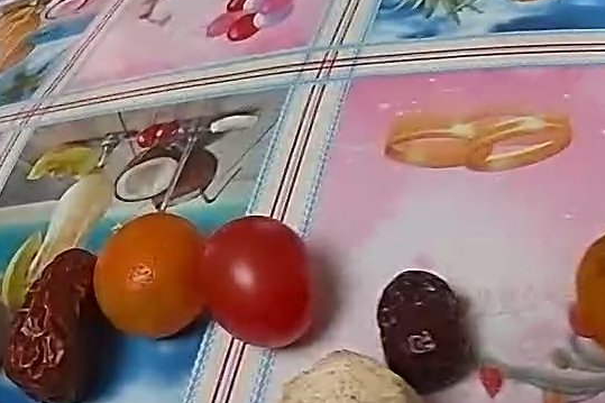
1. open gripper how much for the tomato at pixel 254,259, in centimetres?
2.7
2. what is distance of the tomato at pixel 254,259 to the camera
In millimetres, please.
155
